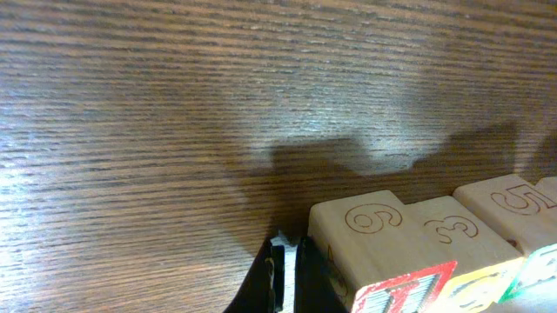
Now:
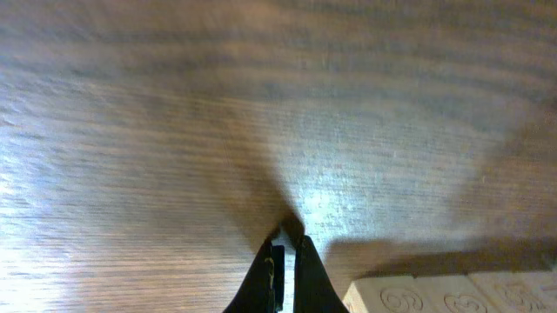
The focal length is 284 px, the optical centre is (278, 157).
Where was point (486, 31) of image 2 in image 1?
out of view
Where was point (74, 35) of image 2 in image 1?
out of view
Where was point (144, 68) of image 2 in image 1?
out of view
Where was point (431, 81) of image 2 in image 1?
out of view
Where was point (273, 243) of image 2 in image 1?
on the gripper
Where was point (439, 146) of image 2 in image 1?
out of view
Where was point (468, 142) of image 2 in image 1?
out of view
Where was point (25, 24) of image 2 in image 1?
out of view
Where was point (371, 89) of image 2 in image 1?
out of view
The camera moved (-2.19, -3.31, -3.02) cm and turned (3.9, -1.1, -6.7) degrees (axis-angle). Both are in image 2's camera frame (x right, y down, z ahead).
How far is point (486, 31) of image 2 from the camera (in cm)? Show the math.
Match in image 1: out of view, so can't triangulate
Estimated depth: about 7.5 cm
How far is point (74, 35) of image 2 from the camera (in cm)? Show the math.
Match in image 1: out of view, so can't triangulate
Estimated depth: about 5.6 cm
